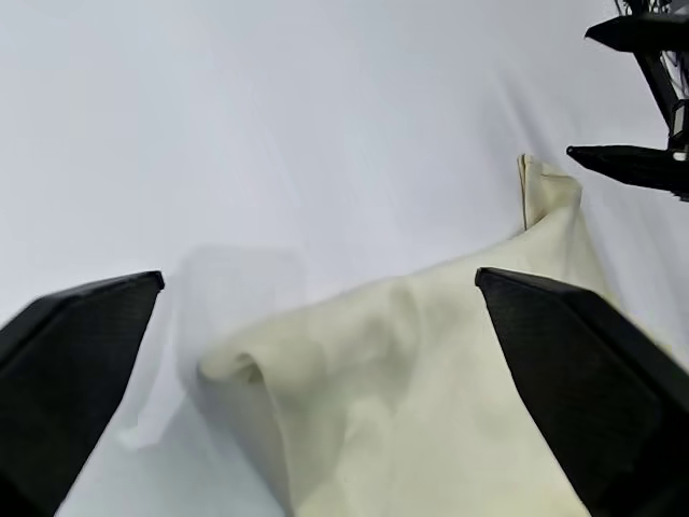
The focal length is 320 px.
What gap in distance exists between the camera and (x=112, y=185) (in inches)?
4.55

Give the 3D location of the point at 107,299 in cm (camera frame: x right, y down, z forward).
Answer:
(-5.5, 0.6, 7.6)

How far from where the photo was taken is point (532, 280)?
0.078m

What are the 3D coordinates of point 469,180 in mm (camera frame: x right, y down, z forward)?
(88, -67, 228)

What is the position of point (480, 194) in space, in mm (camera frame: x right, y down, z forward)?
(97, -58, 231)

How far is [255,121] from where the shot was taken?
0.151 metres

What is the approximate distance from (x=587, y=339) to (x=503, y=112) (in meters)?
0.269

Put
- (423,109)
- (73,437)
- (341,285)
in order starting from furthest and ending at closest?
(423,109) → (341,285) → (73,437)

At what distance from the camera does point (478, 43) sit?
27.0 cm

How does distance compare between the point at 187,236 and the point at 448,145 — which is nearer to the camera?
the point at 187,236

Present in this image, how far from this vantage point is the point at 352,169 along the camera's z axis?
0.577ft

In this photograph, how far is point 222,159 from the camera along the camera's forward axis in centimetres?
13.9

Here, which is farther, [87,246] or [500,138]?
[500,138]

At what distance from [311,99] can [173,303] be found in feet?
0.404

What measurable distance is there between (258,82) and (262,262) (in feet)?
0.290

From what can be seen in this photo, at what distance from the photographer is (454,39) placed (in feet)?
0.829

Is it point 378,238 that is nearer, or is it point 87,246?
point 87,246

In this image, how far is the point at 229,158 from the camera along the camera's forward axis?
0.141 metres

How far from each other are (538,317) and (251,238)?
4.26 inches

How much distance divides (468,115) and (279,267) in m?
0.197

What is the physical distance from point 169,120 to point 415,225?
0.130m

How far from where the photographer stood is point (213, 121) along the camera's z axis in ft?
0.459

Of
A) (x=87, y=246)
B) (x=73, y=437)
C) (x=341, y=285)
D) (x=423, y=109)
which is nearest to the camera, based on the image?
(x=73, y=437)
